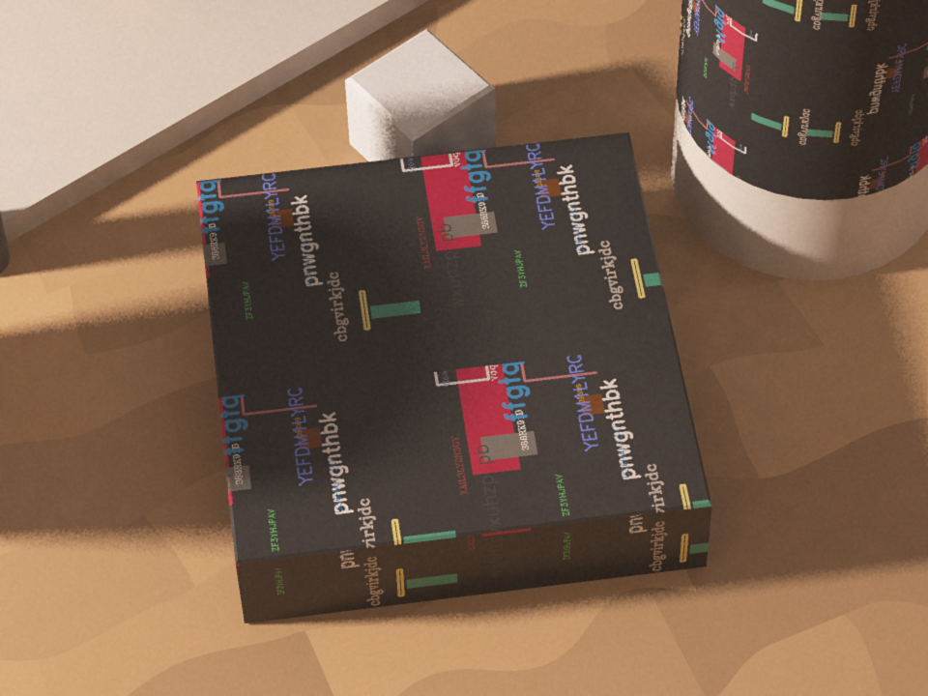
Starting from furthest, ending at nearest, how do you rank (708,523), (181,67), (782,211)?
(181,67) → (782,211) → (708,523)

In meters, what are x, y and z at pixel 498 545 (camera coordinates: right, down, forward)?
(0.010, 0.057, 0.827)

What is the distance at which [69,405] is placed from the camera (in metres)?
0.891

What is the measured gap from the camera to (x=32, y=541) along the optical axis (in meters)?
0.861

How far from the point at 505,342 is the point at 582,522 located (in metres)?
0.067

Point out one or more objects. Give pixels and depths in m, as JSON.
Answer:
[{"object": "cube", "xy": [420, 103], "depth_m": 0.917}]

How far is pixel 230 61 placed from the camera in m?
0.960

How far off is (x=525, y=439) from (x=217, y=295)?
10.7 centimetres

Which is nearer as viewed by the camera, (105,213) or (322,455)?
(322,455)

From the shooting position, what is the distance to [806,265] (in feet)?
2.983

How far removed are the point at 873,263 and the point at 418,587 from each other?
0.618 ft

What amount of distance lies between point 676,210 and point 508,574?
0.507 feet

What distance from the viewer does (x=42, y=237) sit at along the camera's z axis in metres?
0.931

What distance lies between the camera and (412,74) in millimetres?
924

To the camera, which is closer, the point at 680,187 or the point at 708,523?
the point at 708,523

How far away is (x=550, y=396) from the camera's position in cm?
84.8

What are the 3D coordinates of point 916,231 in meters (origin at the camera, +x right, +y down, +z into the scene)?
(0.144, -0.037, 0.918)

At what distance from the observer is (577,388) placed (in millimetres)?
849
